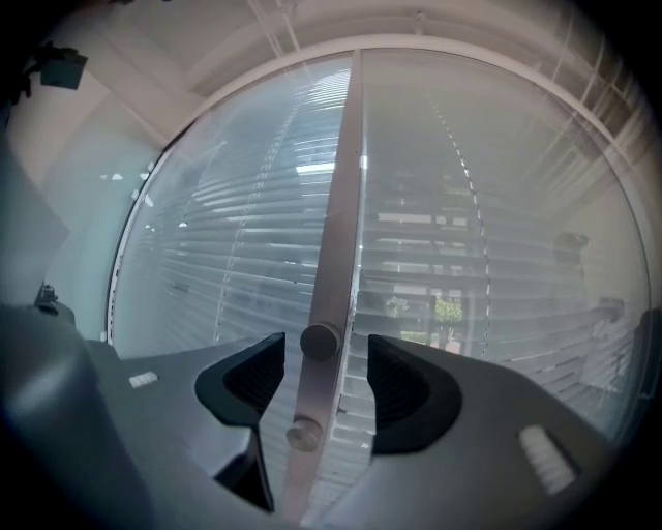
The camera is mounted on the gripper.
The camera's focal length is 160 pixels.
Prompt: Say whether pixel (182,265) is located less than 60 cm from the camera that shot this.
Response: Yes

